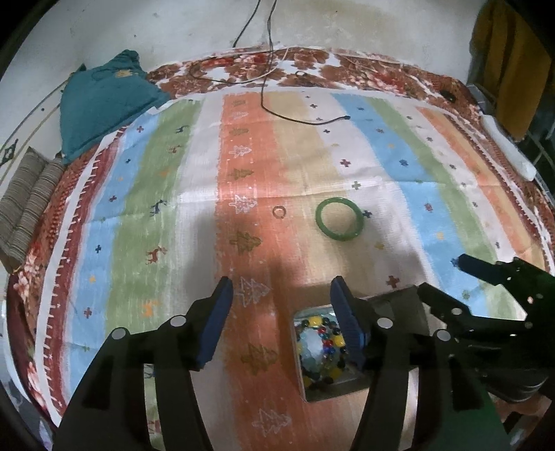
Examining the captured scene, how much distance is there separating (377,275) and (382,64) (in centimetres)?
94.5

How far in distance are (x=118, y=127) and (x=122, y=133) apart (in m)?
0.062

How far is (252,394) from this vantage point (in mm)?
180

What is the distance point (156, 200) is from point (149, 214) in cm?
2.7

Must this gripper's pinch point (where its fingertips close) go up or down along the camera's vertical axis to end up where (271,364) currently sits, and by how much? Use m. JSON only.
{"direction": "down", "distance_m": 0.115}

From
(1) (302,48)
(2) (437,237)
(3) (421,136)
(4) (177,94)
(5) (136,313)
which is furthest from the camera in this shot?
(1) (302,48)

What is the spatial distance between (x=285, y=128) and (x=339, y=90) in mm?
321

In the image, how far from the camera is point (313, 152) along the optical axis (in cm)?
38.7

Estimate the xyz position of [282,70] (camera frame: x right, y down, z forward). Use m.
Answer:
(0.004, -0.570, 0.611)

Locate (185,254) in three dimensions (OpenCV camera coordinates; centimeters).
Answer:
(-13.1, 3.4, 27.2)

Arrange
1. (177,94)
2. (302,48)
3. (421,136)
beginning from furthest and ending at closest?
(302,48), (177,94), (421,136)

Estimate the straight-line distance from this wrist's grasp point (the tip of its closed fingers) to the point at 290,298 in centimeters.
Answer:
12.8

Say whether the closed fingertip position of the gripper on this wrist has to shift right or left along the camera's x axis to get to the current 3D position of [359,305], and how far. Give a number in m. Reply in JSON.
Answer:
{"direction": "right", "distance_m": 0.036}

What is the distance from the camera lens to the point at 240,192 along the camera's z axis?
0.330m

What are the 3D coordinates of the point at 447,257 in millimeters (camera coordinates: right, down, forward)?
(281, 47, 276)

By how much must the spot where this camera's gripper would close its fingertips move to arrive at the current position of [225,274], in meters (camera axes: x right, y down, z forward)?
(-0.069, 0.022, 0.125)

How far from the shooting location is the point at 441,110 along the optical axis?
607mm

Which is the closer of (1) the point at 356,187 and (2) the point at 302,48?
(1) the point at 356,187

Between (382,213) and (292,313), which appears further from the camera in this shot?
(382,213)

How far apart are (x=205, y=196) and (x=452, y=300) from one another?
0.338m

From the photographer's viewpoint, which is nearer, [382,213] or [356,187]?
[382,213]

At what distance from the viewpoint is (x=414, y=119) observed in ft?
1.692

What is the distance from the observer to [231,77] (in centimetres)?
57.6

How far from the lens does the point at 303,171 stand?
0.359 m

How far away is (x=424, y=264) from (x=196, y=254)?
0.333 m

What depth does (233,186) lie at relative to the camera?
1.096 ft

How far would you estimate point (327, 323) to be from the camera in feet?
0.719
